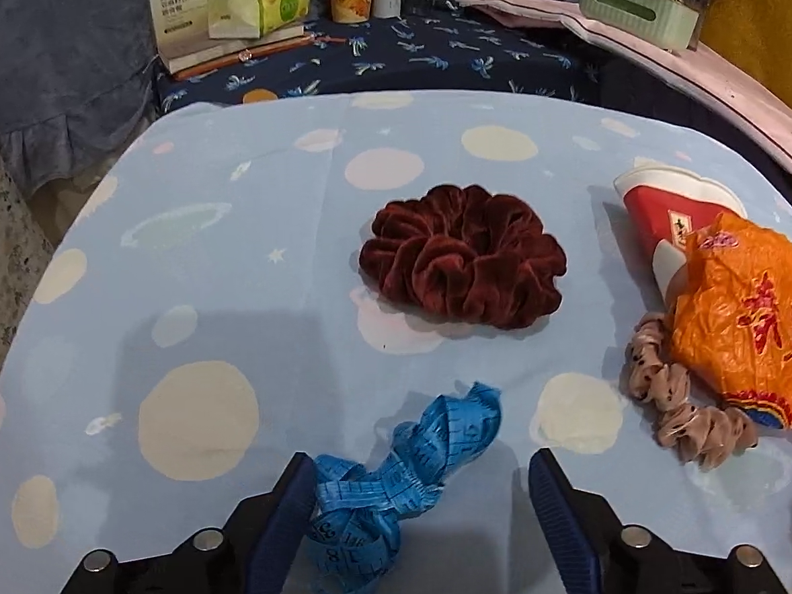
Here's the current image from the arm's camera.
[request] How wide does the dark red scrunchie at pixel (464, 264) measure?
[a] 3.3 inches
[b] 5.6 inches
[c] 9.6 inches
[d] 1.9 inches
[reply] a
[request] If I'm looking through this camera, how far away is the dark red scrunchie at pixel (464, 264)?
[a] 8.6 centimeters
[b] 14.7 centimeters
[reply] b
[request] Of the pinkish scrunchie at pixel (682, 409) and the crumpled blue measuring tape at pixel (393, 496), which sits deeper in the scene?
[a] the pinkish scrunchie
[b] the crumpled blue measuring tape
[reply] a
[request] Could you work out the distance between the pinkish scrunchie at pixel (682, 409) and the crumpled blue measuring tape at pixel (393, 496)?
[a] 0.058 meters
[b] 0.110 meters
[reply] b
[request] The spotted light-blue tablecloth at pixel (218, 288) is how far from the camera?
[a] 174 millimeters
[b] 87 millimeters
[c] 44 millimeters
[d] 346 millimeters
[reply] a
